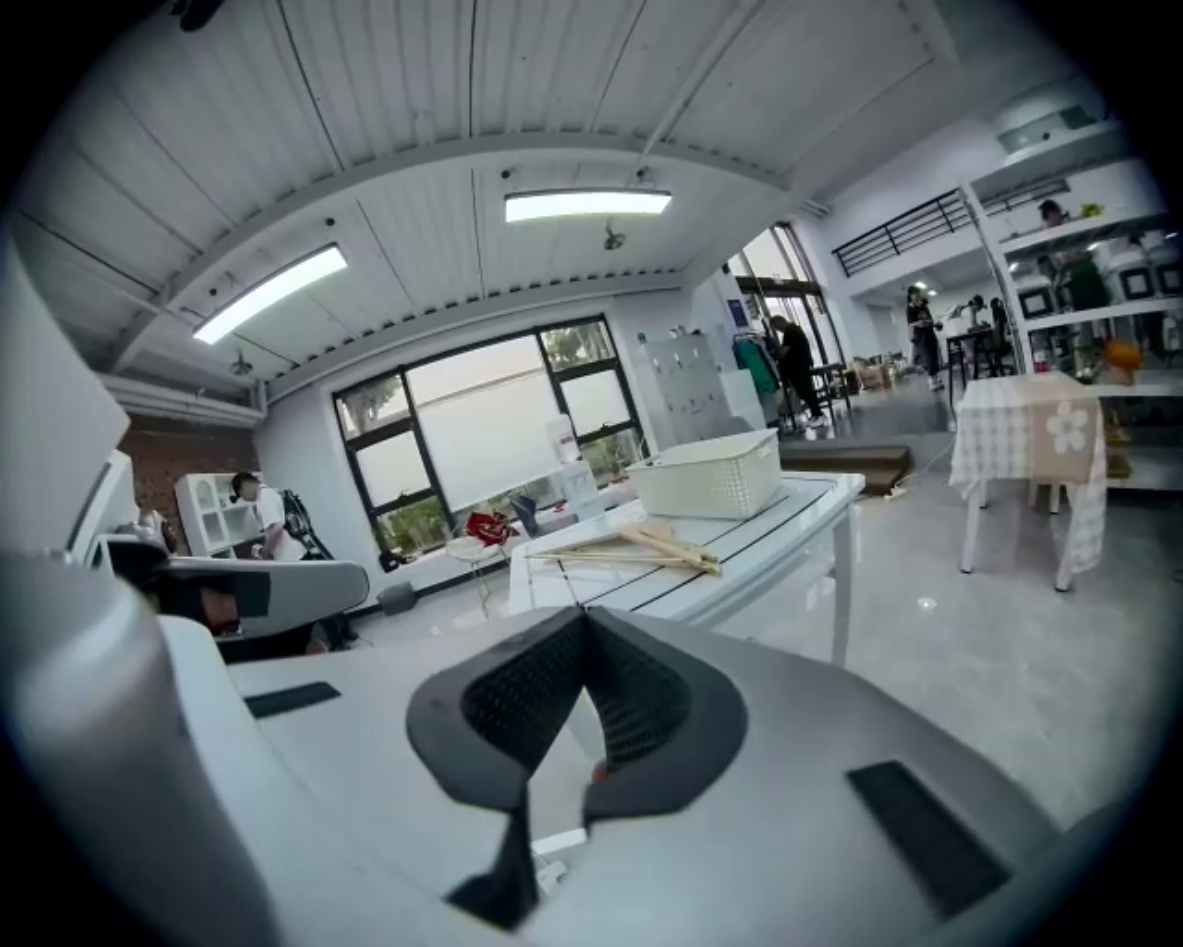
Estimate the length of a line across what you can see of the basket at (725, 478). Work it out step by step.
Actual size: about 36.8 cm
Edge pixels: (637, 496), (779, 469)
Size in the image = sqrt((779 - 637)^2 + (496 - 469)^2) = 145 px
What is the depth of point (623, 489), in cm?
310.5
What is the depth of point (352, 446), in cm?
273.4
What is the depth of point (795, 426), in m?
3.437
